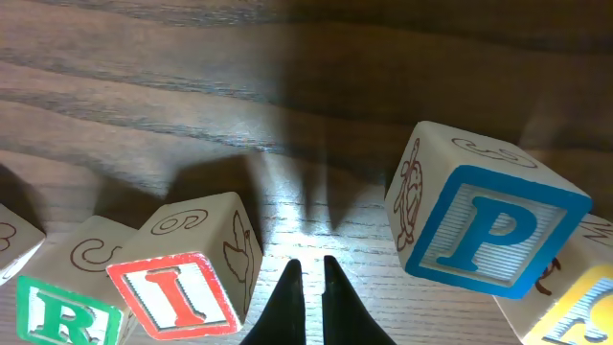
### Which is further into the scene, point [450, 175] or point [162, 320]?
point [162, 320]

### So how far away from us is point [289, 76] in this picture? No need to be exact.
0.09 meters

### How far are point [162, 320] and point [139, 121] from each other? No need to be exact.
0.06 meters

### how far point [450, 175] from point [86, 330]
No need to be exact.
0.11 meters

### Point [577, 168]: more than 0.05 meters from the lens or not? Answer yes or no.
yes

### Depth estimate for point [86, 330], please. No need to be exact.
0.09 meters

### Depth estimate for point [139, 121], please. No need to be exact.
0.09 meters

